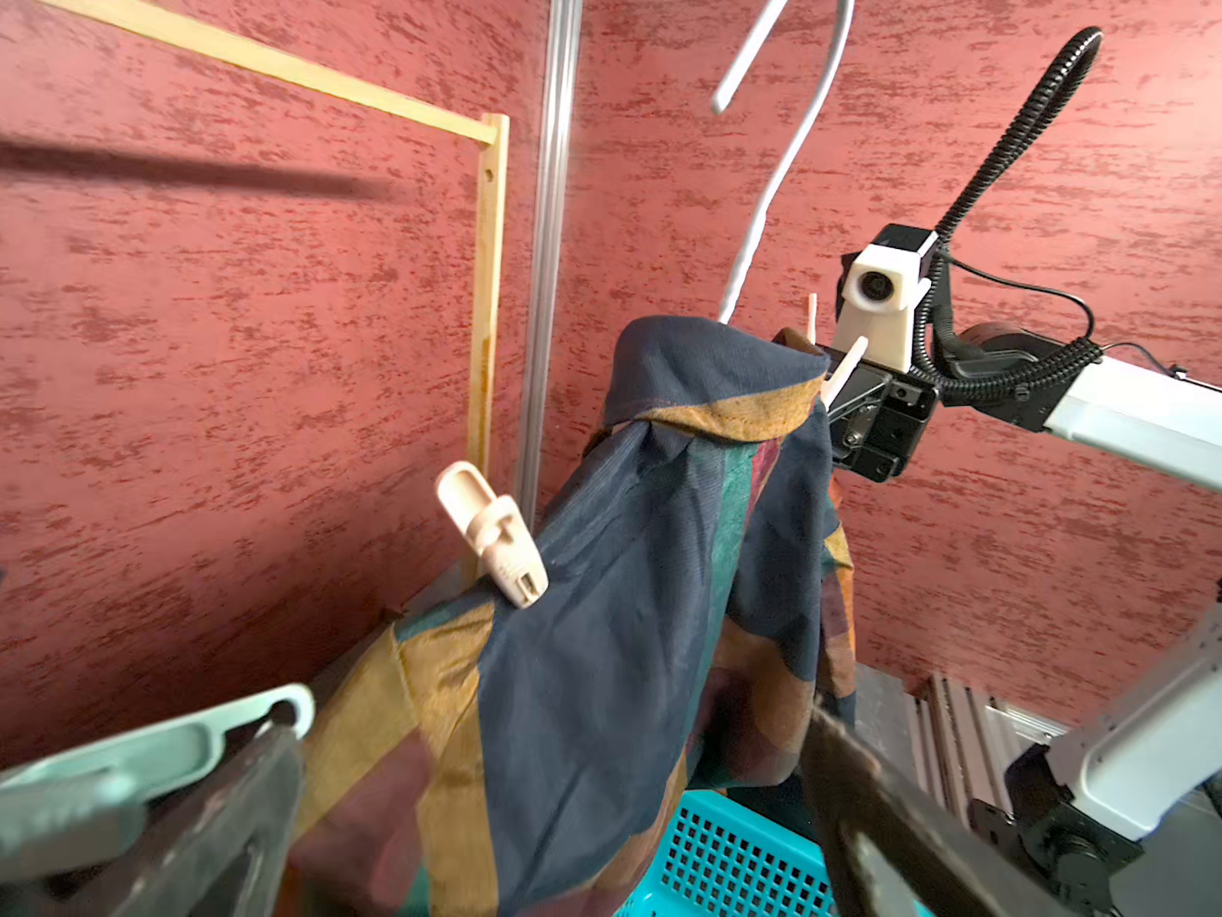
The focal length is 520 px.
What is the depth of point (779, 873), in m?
0.434
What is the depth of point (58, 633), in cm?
40.1
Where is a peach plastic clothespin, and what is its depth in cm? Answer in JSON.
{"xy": [494, 533], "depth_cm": 15.6}
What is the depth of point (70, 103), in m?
0.328
